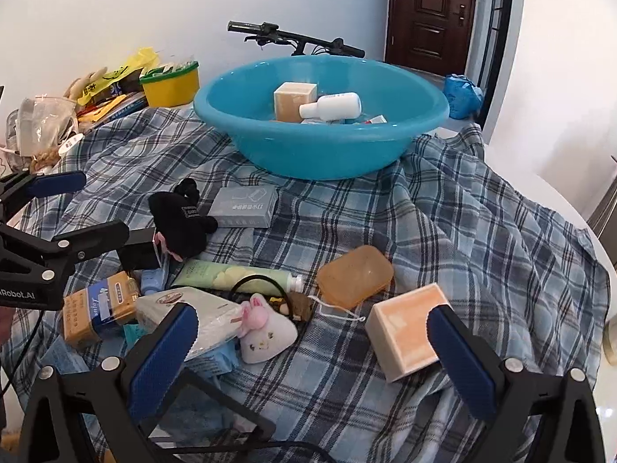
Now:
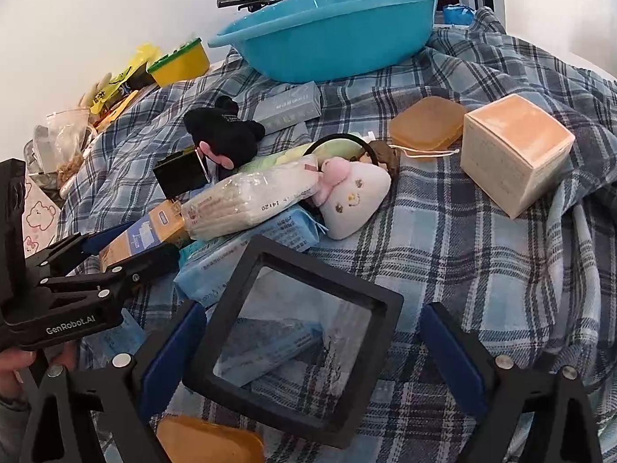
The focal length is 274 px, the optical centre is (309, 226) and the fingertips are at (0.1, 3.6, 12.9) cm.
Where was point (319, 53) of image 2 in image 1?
[288, 158]
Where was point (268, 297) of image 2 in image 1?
[190, 400]
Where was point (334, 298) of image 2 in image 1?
[232, 412]
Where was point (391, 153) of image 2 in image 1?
[307, 306]
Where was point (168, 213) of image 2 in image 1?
[123, 289]
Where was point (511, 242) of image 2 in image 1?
[376, 404]
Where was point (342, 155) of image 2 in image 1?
[268, 293]
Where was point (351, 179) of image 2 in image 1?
[265, 330]
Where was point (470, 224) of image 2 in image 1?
[350, 380]
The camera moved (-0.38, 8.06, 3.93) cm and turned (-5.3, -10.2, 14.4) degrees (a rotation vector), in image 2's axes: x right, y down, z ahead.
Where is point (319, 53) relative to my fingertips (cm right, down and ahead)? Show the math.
Match in image 1: (288, 158)
Lens distortion: too large to triangulate
Depth by eye ≈ 24.0 cm
Right of the camera ≈ 1.0 cm
Down from the camera ≈ -17.8 cm
Offset = (right, down, depth) − fingertips = (1.0, -17.8, 24.0) − (0.1, 3.6, 12.9) = (0.9, -21.4, 11.1) cm
Would the fingertips close on that exact spot? no
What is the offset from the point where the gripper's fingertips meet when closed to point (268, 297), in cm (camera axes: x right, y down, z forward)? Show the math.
Match in image 1: (190, 400)
Lens distortion: too large to triangulate
Depth by eye ≈ 12.2 cm
Right of the camera ≈ -1.9 cm
Down from the camera ≈ 3.3 cm
Offset = (right, down, depth) − fingertips = (-1.9, 3.3, 12.2) − (0.1, 3.6, 12.9) = (-2.0, -0.3, -0.7) cm
Would the fingertips close on that exact spot? maybe
